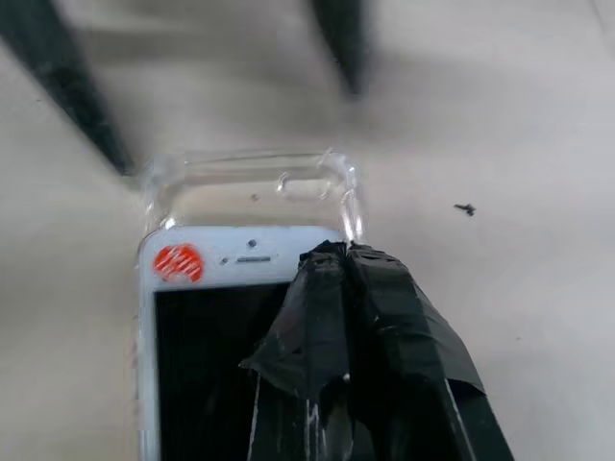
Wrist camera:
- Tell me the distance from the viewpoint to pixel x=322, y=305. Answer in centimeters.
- Approximately 6.6 centimeters.
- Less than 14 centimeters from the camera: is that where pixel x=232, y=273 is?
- yes
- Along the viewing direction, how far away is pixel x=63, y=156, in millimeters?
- I'd estimate 97 millimeters.
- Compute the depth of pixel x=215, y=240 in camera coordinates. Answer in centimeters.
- Looks like 9.1 centimeters.
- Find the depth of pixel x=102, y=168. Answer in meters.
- That's 0.099 meters.
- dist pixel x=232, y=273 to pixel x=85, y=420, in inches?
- roughly 1.7 inches
